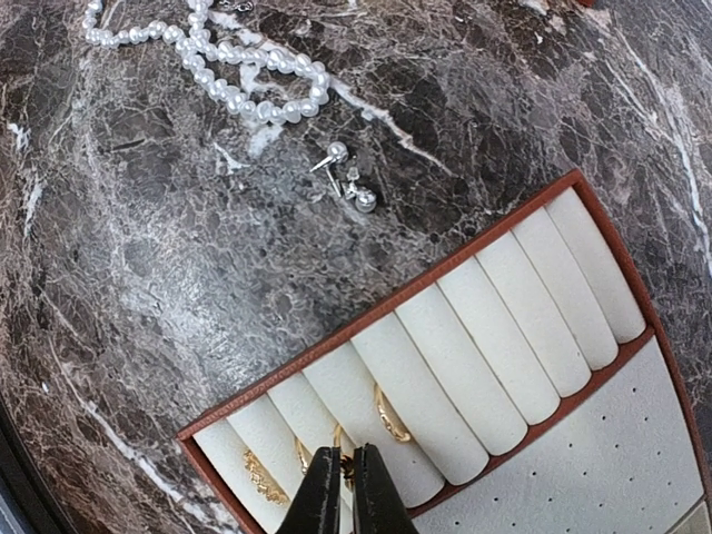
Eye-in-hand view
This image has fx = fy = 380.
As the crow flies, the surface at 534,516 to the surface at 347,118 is 0.154 meters.
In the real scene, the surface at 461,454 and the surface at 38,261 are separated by 0.192 meters, point to point.
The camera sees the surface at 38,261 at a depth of 0.139 meters.
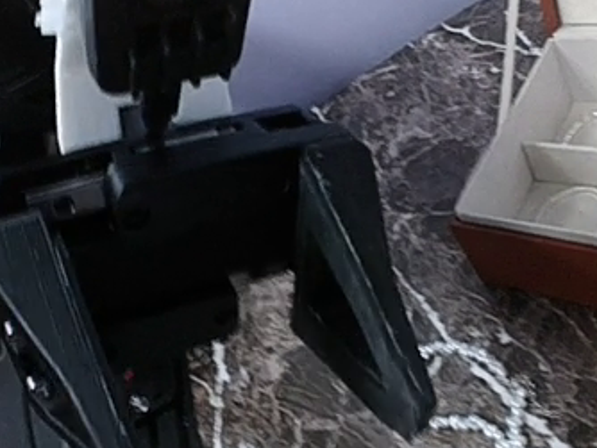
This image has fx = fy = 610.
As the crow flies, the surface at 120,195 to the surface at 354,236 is 0.059 meters.
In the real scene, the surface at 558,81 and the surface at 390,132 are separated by 0.166 meters, point to point.
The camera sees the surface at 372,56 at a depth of 0.671 meters.
